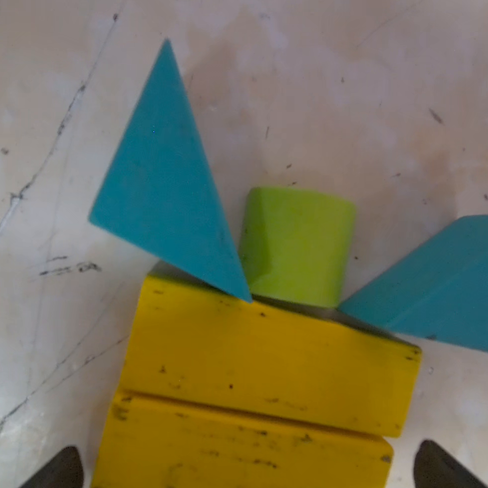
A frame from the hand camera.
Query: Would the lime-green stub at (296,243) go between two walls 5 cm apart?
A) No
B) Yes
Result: B)
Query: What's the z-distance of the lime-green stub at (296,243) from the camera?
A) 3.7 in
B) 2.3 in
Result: A)
